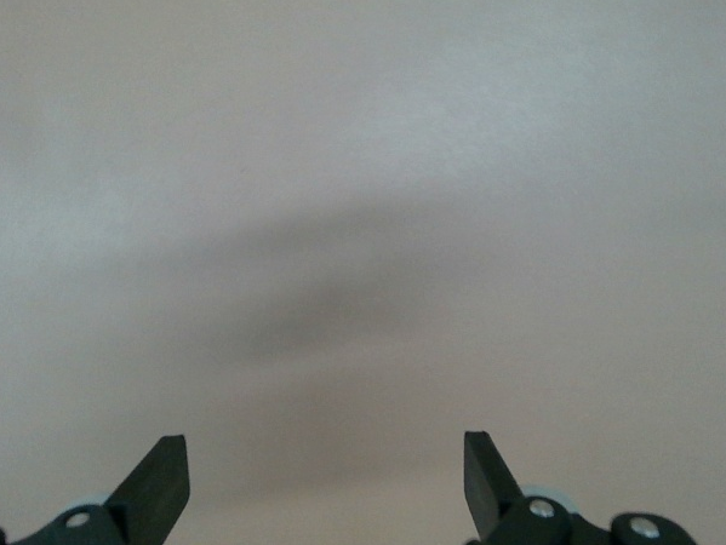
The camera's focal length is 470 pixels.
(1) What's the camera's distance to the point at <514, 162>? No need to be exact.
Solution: Somewhere near 18 inches.
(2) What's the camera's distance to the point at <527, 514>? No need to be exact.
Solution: Somewhere near 4 inches.
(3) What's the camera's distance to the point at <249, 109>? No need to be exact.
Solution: Somewhere near 19 inches.
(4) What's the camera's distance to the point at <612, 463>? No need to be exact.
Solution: Somewhere near 21 inches.
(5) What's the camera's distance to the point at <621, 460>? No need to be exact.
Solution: Somewhere near 21 inches.
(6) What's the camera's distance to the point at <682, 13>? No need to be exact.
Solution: Somewhere near 17 inches.
